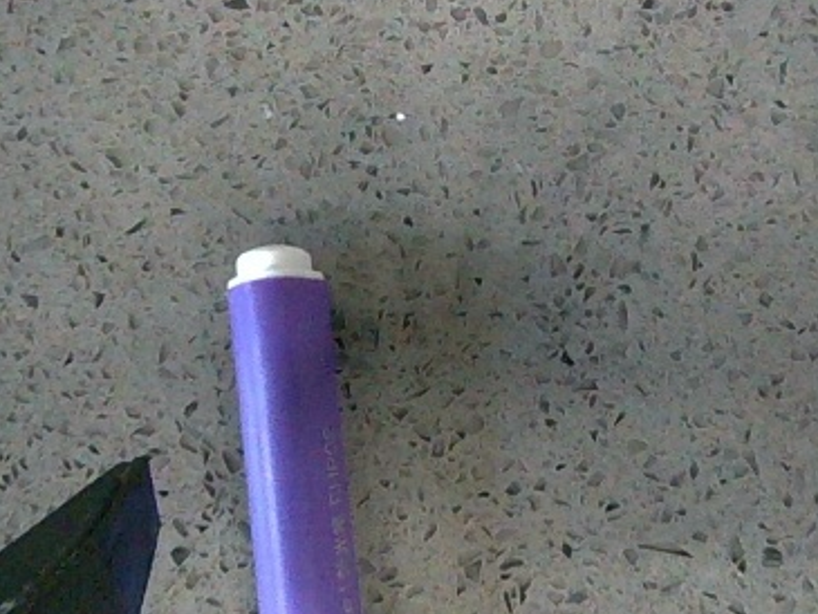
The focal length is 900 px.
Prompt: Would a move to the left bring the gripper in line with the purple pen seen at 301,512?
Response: Yep.

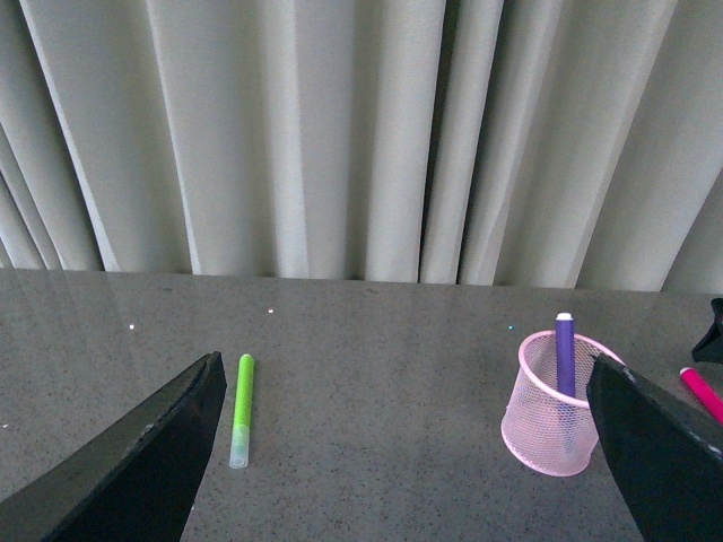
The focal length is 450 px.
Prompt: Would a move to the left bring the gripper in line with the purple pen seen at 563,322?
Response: Nope.

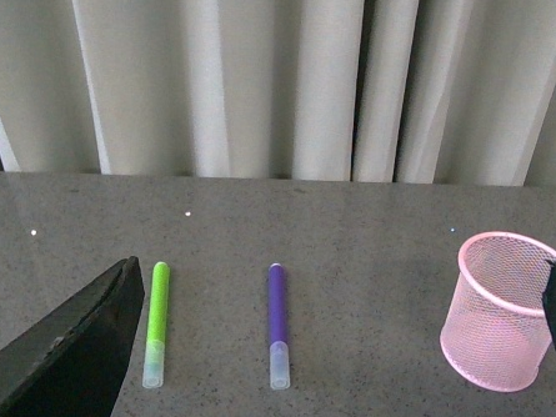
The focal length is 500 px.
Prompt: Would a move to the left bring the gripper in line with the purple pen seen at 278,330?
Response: Yep.

